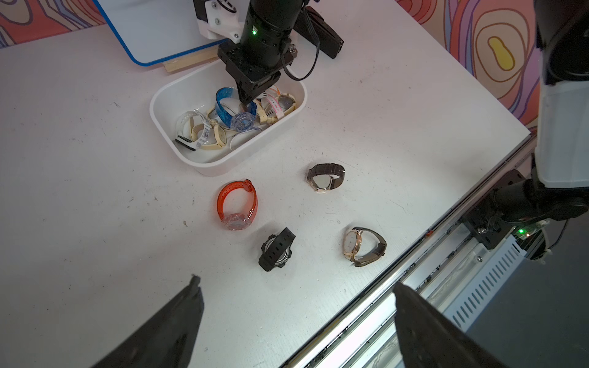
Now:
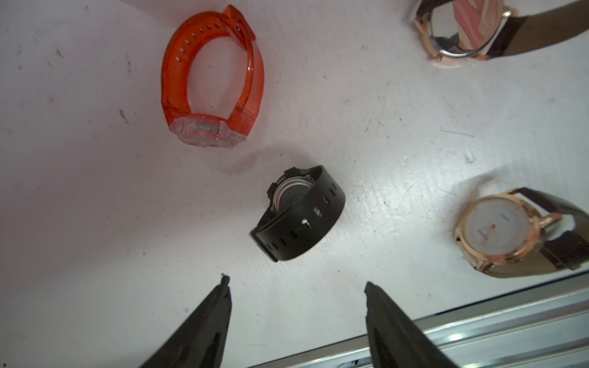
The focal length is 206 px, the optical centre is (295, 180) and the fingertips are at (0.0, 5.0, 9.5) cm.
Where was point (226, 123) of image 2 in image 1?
[247, 215]
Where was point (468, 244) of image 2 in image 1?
[346, 252]
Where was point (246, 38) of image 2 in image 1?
[252, 188]
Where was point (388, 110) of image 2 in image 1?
[305, 208]
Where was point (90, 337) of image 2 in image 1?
out of view
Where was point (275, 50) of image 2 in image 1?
[260, 191]
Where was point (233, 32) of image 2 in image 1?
[247, 186]
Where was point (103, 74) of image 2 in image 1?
[178, 206]
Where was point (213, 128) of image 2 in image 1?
[242, 218]
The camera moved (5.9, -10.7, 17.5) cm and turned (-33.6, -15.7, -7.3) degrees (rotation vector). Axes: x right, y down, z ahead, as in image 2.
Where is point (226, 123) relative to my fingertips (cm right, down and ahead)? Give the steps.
Same point in image 1: (247, 215)
Lens distortion: small
Corrected for the turn = (247, 215) rotated by (33.6, 15.7, 7.3) degrees = (308, 85)
Shift in x = 308 − 226 = 82 px
Pixels from centre = 308 − 295 = 13 px
Depth = (focal length × move right − pixels from centre × move ahead) ÷ shift = (206 × 5.9 − 13 × 17.5) ÷ 82 = (1215.4 − 227.5) ÷ 82 = 987.9 ÷ 82 = 12.0 cm
Right of the camera ≈ -4.0 cm
Down from the camera ≈ -3.2 cm
From the fingertips = (right, down, depth) − fingertips = (-4.0, -3.2, 12.0) − (0.0, 5.0, 9.5) = (-4.0, -8.2, 2.5) cm
Between the fingers? no
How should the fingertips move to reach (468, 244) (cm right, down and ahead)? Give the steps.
Same point in image 1: (346, 252)
Lens distortion: small
Corrected for the turn = (346, 252) rotated by (33.6, 15.7, 7.3) degrees = (407, 138)
Shift in y = 138 − 244 = -106 px
Pixels from centre = 138 − 180 = -42 px
Depth = (focal length × move down − pixels from centre × move ahead) ÷ shift = (206 × (-10.7) − (-42) × 17.5) ÷ (-106) = (-2204.2 − (-735)) ÷ (-106) = -1469.2 ÷ (-106) = 13.9 cm
Right of the camera ≈ 11.8 cm
Down from the camera ≈ 4.0 cm
From the fingertips = (right, down, depth) − fingertips = (11.8, 4.0, 13.9) − (0.0, 5.0, 9.5) = (11.8, -1.0, 4.4) cm
Between the fingers? no
